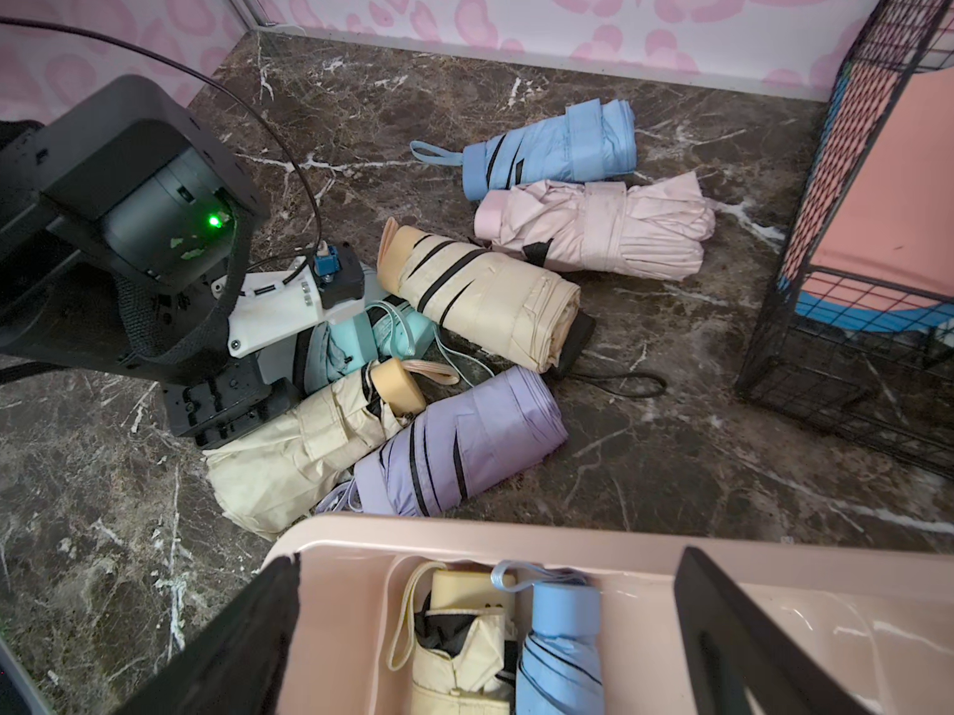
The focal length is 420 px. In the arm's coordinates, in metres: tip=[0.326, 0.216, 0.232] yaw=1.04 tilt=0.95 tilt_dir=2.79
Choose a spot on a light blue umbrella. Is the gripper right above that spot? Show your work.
Light blue umbrella: at (580, 146)
Where the gripper would land: (546, 574)
Offset right in the picture ≈ 0.051 m
Offset up in the picture ≈ 0.307 m
Picture right, in the arm's axes = (cos(yaw), sin(yaw)) = (cos(1.04), sin(1.04)) = (0.506, 0.862)
Picture up, in the arm's axes = (-sin(yaw), cos(yaw)) = (-0.862, 0.506)
Move = offset right × picture right + offset up × picture up = 0.051 × (0.506, 0.862) + 0.307 × (-0.862, 0.506) = (-0.239, 0.199) m
Target = tip + move = (0.326, 0.216) + (-0.239, 0.199) = (0.087, 0.415) m
Length of the move = √((-0.239)² + 0.199²) = 0.311 m
Lined up (within 0.02 m)? 0.311 ≥ 0.02, so no
